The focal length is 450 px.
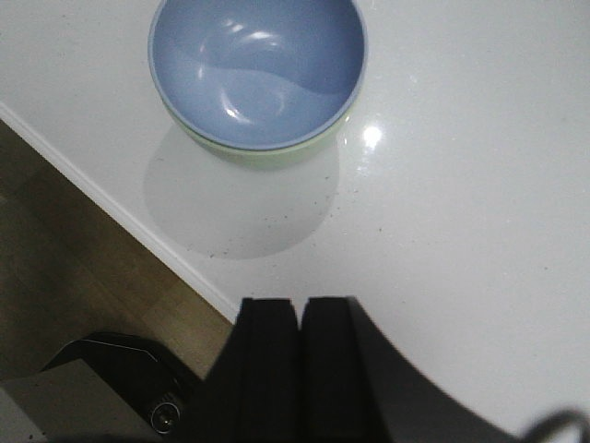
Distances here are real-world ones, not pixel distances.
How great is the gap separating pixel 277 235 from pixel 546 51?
272 millimetres

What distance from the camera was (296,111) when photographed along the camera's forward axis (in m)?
0.328

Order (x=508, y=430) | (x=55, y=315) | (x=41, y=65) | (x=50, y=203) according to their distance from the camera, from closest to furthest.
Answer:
(x=508, y=430) → (x=41, y=65) → (x=55, y=315) → (x=50, y=203)

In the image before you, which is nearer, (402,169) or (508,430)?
(508,430)

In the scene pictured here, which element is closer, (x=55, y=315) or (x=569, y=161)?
(x=569, y=161)

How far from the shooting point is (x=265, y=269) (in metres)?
0.304

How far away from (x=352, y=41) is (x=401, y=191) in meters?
0.108

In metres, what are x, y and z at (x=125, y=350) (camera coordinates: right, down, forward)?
(-0.366, 0.307, 1.007)

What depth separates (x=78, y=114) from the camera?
35.3 centimetres

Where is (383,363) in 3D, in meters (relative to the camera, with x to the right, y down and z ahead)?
(0.017, 0.029, 0.087)

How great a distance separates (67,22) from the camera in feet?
1.275

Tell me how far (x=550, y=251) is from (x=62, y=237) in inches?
43.18

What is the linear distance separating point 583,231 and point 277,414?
1.025 feet

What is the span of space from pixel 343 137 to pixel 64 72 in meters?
0.230

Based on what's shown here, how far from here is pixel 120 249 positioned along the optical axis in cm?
110.0

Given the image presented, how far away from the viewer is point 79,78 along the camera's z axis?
14.41 inches

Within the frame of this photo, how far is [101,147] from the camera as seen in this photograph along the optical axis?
34.1 centimetres

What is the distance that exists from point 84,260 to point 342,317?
1.119 m

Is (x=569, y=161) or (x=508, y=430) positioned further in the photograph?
(x=569, y=161)

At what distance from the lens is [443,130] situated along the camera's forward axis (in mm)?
346

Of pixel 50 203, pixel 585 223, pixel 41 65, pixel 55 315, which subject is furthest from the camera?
pixel 50 203

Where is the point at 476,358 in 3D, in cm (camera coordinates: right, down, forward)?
(11.3, 9.1, 28.2)

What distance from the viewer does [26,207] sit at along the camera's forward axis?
115.4cm
